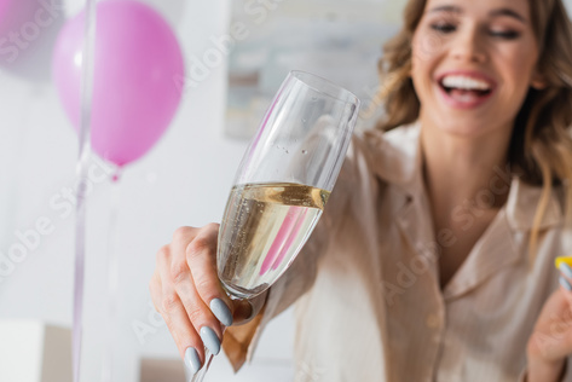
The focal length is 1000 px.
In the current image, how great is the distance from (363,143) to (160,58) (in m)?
0.74

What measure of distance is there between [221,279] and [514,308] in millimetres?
809

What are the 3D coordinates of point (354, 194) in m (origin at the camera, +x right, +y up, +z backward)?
(0.10, 0.00, -1.42)

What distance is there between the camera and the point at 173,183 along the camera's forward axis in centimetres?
248

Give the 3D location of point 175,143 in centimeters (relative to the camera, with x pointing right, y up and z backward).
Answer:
(-27, 12, -250)

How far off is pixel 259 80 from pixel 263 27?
13cm

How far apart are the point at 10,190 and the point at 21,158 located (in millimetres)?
82

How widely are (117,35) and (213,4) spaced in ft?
1.73

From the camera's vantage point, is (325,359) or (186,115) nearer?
(325,359)

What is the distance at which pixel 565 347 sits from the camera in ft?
3.90

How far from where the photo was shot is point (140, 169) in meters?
2.49

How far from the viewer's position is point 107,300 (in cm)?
244

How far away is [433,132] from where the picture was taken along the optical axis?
60.3 inches

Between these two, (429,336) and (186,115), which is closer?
(429,336)

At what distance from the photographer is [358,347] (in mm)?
1363

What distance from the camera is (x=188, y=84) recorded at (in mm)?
2527

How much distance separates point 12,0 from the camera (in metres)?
2.54

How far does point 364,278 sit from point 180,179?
117cm

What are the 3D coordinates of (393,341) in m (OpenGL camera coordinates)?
(0.15, -0.21, -1.40)

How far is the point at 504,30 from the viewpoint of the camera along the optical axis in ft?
4.93

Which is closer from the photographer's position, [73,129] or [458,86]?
[458,86]
